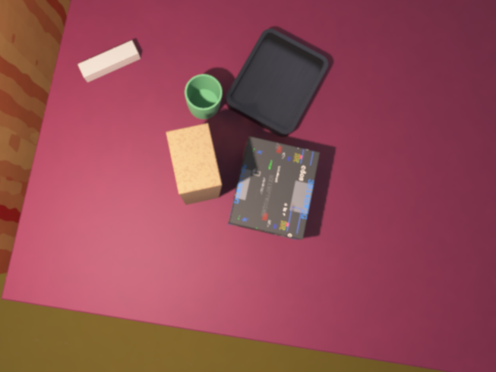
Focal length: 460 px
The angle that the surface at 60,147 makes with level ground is 0 deg.
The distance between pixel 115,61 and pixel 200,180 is 29 centimeters.
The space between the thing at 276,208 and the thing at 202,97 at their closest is 7 centimeters.
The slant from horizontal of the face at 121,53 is 0 deg.
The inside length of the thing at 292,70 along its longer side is 13 centimeters.
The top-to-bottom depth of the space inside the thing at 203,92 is 6 centimeters.
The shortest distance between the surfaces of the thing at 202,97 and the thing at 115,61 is 10 centimeters.
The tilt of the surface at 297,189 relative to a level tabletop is 0 deg.
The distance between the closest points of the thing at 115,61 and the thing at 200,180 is 17 centimeters.
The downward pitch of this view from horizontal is 82 deg.
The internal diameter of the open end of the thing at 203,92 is 5 centimeters.
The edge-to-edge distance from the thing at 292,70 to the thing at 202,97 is 1 centimeter.
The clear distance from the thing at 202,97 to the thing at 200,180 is 5 centimeters.
